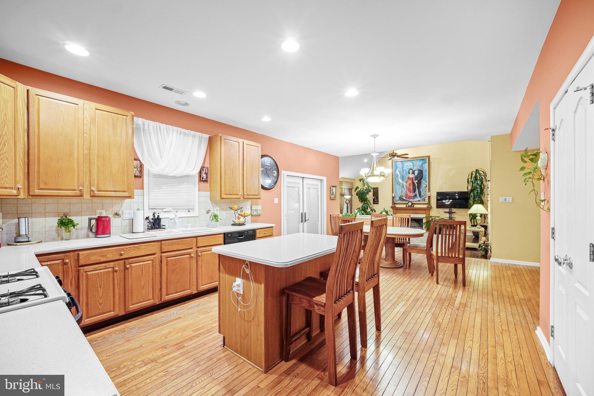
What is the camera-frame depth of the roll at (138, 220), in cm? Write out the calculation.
Edge pixels: (138, 208), (138, 232)
Actual span across the view ≈ 31.9 cm
Span in pixels = 232 − 208 = 24 px
Focal length ≈ 210 px
Depth = focal length × actual span ÷ span in pixels = 210 × 31.9 ÷ 24 = 279.1 cm
